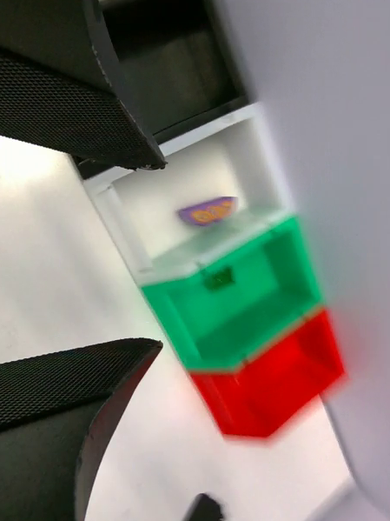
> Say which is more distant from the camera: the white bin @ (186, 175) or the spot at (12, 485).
the white bin @ (186, 175)
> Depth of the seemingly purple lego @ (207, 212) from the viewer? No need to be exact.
384 mm
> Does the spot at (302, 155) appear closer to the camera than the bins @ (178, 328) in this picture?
yes
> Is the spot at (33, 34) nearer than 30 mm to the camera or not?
no
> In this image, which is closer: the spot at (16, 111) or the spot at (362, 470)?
the spot at (16, 111)
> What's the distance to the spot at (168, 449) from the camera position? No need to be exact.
447 mm
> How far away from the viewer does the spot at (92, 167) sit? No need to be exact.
322 mm
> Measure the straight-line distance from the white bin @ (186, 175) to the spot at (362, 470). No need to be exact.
576 mm
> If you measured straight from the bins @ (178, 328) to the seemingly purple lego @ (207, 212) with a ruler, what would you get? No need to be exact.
134 mm
